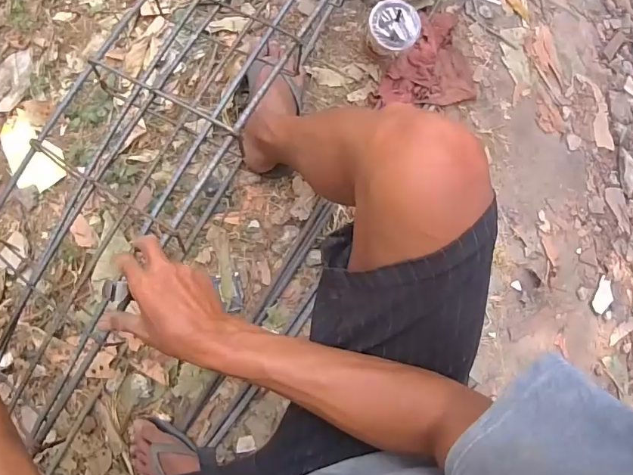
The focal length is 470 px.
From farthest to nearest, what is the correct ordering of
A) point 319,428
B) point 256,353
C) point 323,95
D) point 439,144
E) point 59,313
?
point 323,95, point 59,313, point 319,428, point 256,353, point 439,144

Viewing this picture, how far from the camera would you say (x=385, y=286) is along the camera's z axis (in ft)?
1.27

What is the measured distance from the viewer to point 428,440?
37.3 cm

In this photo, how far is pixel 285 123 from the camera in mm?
633

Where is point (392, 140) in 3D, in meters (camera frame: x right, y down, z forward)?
(0.062, -0.078, 0.368)

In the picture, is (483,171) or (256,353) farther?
(256,353)

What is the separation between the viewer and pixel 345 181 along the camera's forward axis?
0.46 meters

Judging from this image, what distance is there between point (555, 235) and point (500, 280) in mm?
157

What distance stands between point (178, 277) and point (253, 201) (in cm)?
34.9

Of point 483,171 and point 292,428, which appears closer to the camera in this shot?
point 483,171

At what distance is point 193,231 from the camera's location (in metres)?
0.77

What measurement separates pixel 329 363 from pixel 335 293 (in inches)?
2.59

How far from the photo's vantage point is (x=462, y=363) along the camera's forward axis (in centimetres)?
42.9

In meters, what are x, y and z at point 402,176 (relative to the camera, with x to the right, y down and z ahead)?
(0.067, -0.047, 0.356)

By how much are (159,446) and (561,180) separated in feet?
2.94

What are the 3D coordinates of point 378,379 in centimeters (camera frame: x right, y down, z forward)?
(5.7, 12.7, 39.8)

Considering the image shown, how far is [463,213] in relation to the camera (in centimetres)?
34.9

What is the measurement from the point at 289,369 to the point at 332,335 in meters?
0.06

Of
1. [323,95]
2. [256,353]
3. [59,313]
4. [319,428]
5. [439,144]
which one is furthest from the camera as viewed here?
[323,95]

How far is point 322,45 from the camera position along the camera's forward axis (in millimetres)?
821

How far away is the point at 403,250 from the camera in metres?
0.36

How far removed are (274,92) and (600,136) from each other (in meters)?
0.73

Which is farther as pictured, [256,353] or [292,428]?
[292,428]
